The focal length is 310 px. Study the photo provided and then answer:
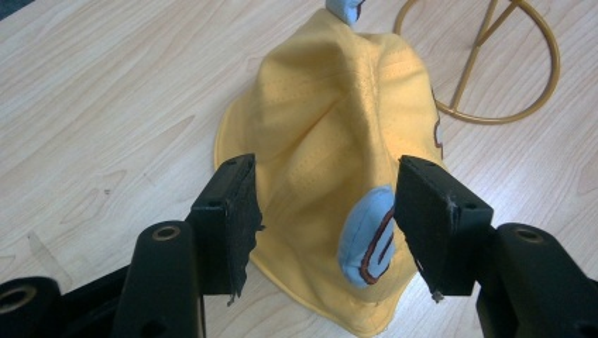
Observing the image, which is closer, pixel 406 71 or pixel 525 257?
pixel 525 257

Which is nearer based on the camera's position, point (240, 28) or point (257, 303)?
point (257, 303)

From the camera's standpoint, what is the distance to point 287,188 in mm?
171

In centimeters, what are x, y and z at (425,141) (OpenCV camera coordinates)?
(7.1, -1.6, 17.2)

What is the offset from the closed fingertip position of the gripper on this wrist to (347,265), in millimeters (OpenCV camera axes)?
(10, 37, 11)

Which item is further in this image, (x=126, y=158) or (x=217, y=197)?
(x=126, y=158)

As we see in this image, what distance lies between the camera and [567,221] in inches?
10.05

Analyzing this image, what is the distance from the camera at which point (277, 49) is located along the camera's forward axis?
183 millimetres

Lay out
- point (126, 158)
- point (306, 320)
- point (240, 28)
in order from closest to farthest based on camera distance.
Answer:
point (306, 320), point (126, 158), point (240, 28)

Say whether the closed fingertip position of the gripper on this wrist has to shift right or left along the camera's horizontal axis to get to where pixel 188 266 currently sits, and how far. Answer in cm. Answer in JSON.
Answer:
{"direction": "left", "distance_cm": 3.2}

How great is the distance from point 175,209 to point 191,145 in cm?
5.5

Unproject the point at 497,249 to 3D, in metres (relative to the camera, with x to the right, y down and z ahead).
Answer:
(0.044, 0.018, 0.067)

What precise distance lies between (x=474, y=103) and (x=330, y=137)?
0.197 m

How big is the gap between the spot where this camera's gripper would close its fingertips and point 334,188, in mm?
48

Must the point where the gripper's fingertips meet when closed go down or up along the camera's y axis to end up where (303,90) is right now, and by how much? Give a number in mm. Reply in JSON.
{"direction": "up", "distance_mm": 47}

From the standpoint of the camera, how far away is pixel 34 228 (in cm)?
23.8

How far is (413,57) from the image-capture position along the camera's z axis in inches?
6.91

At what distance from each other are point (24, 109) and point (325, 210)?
279 millimetres

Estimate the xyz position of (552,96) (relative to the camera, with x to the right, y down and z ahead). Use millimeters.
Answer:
(238, -69, 285)

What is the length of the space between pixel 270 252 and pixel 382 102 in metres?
0.134

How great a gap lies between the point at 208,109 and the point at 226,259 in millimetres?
219

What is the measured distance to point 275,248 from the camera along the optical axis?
0.737 ft

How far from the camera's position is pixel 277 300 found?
23.1 cm

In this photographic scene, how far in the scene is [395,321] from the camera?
22.9 centimetres

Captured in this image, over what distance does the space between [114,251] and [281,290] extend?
0.133m

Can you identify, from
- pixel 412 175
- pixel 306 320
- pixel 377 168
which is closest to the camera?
pixel 412 175

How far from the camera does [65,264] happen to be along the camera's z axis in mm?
233
